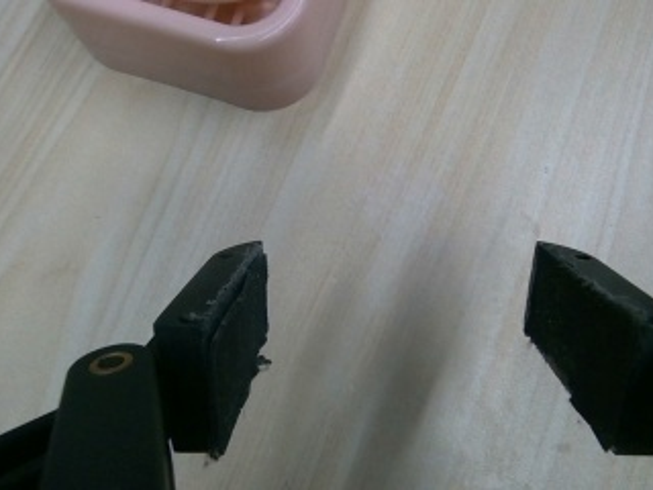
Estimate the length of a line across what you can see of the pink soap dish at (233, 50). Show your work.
True size ≈ 7.8 cm
Edge pixels: (92, 55), (327, 55)
Size in the image = 327 - 92 = 235 px
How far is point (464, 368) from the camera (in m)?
0.138
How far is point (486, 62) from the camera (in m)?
0.154
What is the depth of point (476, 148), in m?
0.149
